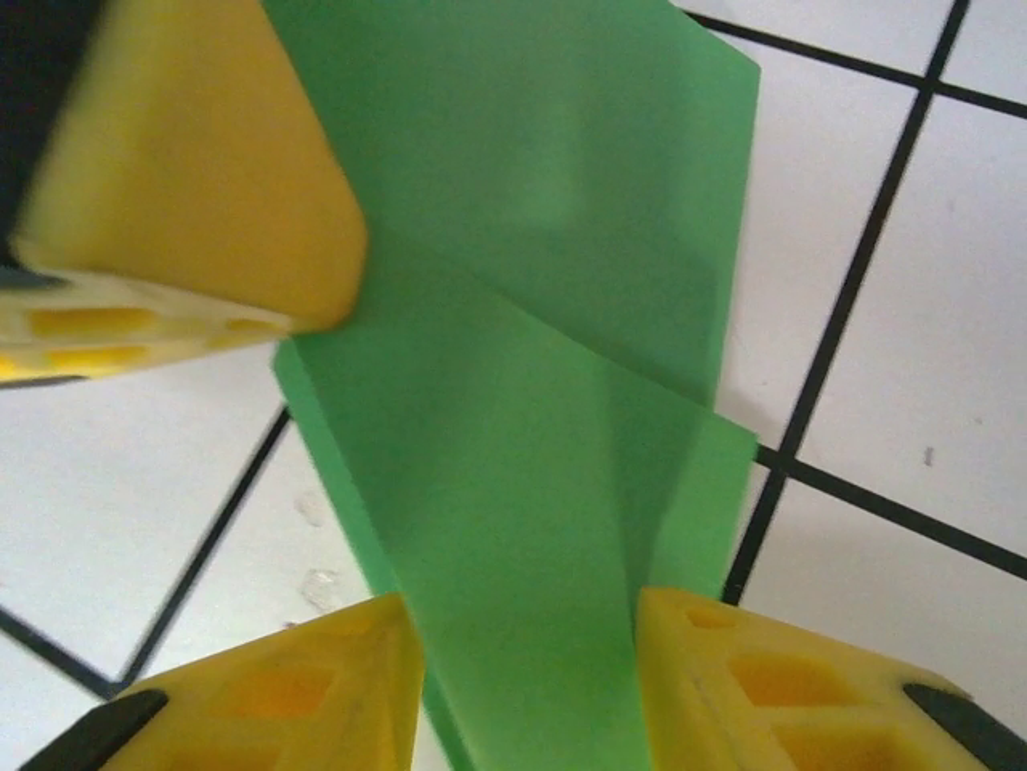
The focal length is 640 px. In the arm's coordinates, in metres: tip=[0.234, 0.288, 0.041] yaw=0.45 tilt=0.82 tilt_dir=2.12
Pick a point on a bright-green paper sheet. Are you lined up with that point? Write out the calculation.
Bright-green paper sheet: pixel (478, 521)
Where the gripper would land if lowered straight down: (528, 626)
Gap right in the picture ≈ -0.006 m
Gap up in the picture ≈ 0.014 m
Picture right, in the arm's axes = (cos(yaw), sin(yaw)) = (cos(0.45), sin(0.45)) = (0.900, 0.435)
Picture up, in the arm's axes = (-sin(yaw), cos(yaw)) = (-0.435, 0.900)
Move = gap right × picture right + gap up × picture up = -0.006 × (0.900, 0.435) + 0.014 × (-0.435, 0.900) = (-0.011, 0.010) m
Target = tip + move = (0.234, 0.288) + (-0.011, 0.010) = (0.223, 0.298) m
Length of the move = √((-0.011)² + 0.010²) = 0.015 m
Lined up (within 0.02 m)? 0.015 < 0.02, so yes
